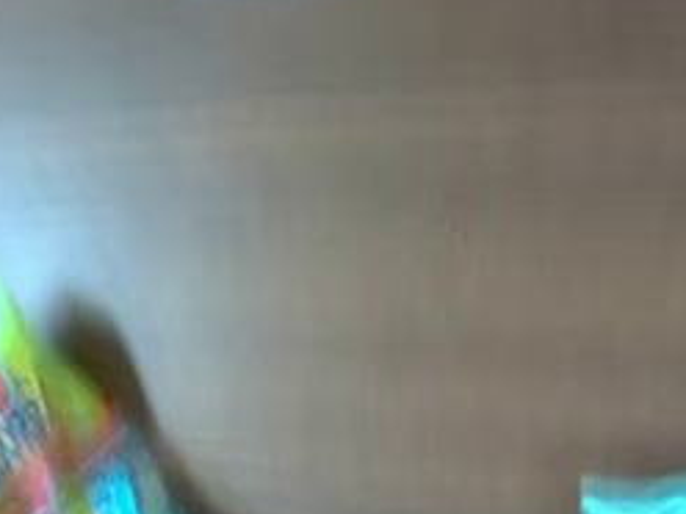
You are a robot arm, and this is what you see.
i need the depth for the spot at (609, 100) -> The spot at (609, 100) sits about 33.6 centimeters away.
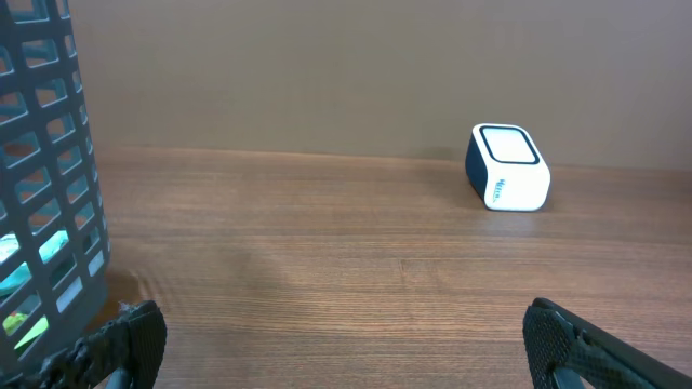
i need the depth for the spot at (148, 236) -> The spot at (148, 236) sits about 40.2 centimeters away.
